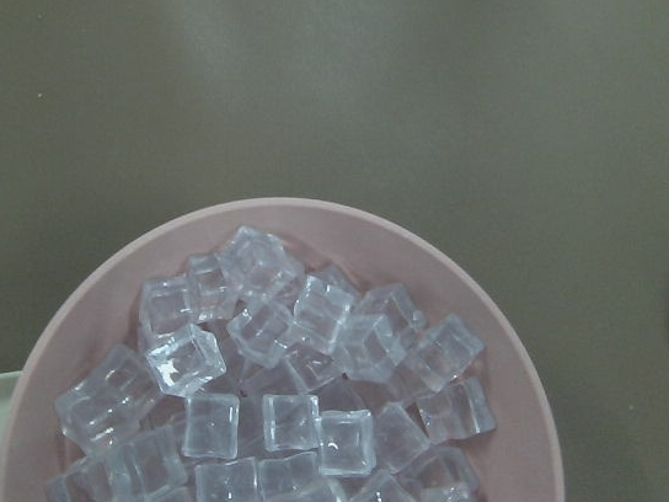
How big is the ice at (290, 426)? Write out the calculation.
Real size ~ 2.1 cm
Edge pixels: (290, 396), (290, 448)
Apparent size = 448 - 396 = 52 px
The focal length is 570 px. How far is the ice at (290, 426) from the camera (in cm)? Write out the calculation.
Distance = focal length * real size / apparent size = 570 * 2.1 / 52 = 23.0 cm
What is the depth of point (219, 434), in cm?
23.1
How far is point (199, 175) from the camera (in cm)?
34.1
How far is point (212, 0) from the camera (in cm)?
38.3
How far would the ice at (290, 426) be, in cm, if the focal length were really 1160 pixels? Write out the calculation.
Distance = focal length * real size / apparent size = 1160 * 2.1 / 52 = 46.8 cm
